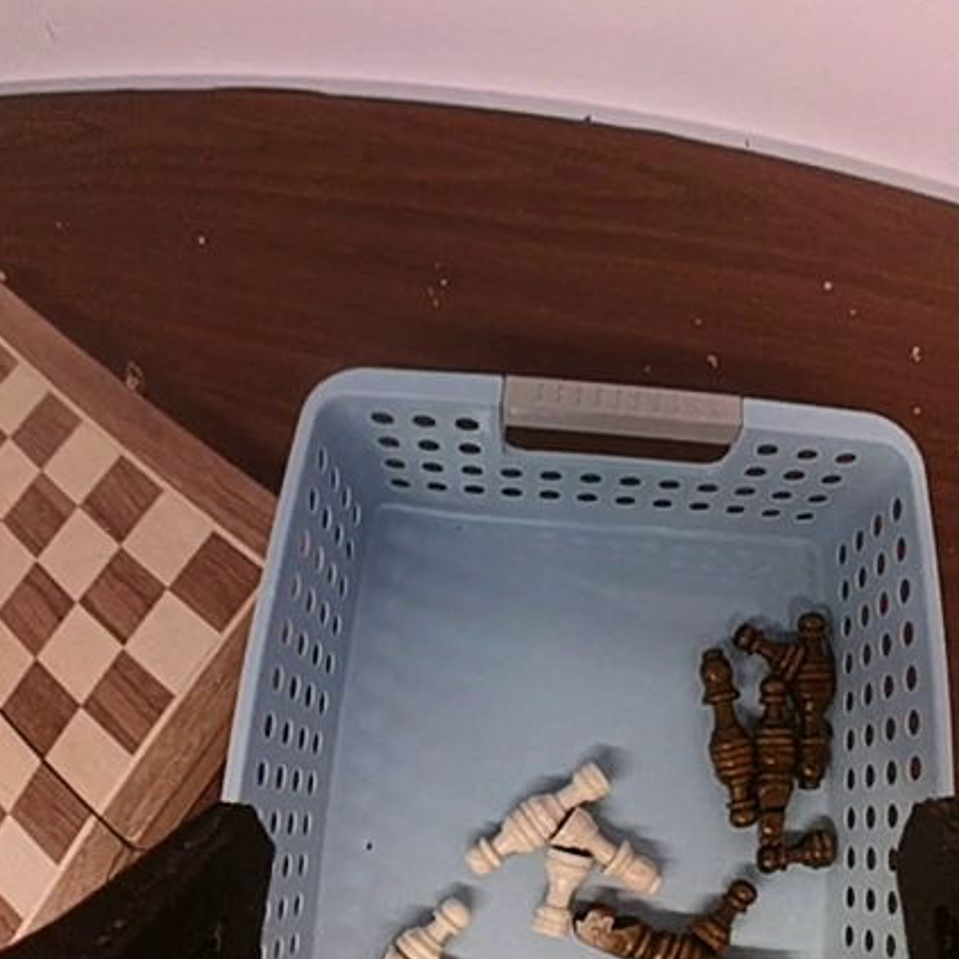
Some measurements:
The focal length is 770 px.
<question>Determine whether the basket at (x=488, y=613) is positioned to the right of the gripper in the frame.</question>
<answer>No.</answer>
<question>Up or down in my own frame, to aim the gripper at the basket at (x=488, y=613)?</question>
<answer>down</answer>
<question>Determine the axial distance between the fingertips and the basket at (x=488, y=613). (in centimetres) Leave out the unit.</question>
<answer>18.3</answer>
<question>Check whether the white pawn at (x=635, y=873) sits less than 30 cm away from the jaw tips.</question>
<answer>Yes.</answer>
